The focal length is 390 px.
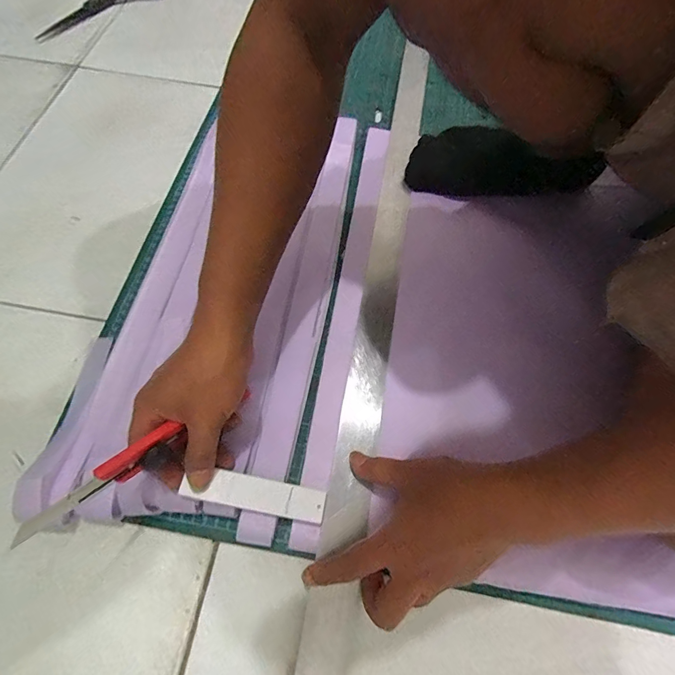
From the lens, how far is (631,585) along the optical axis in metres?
0.30

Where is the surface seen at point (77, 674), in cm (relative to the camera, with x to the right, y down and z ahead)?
(-19.5, 25.2, 29.2)

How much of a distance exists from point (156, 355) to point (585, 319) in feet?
1.37

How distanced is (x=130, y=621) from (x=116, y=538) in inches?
2.45

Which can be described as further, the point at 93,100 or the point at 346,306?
the point at 93,100

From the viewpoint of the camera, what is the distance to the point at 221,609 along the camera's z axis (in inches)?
12.07

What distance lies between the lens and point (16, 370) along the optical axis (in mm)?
386

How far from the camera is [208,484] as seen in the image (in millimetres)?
311

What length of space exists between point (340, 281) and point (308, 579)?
0.28 m

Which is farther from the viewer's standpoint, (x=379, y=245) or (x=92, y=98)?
(x=92, y=98)

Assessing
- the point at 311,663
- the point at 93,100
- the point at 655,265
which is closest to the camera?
the point at 311,663

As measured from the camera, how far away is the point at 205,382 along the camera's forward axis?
0.924 ft

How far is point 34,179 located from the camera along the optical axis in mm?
485

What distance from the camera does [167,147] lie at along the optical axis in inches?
21.33

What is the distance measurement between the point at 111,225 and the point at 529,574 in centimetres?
55.0

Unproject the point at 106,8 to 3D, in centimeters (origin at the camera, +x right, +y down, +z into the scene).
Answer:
(-38.2, -54.5, 64.4)

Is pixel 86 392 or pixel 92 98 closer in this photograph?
pixel 86 392

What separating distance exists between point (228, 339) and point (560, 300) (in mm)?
331

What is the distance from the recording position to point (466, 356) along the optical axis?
397 millimetres

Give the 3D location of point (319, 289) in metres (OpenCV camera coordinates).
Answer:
(-0.020, -0.051, 0.420)

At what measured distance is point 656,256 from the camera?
35.8 centimetres

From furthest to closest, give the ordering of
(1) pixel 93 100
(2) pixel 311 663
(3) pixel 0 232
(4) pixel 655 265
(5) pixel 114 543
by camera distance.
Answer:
(1) pixel 93 100
(3) pixel 0 232
(4) pixel 655 265
(5) pixel 114 543
(2) pixel 311 663

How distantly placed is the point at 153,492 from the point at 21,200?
1.326ft
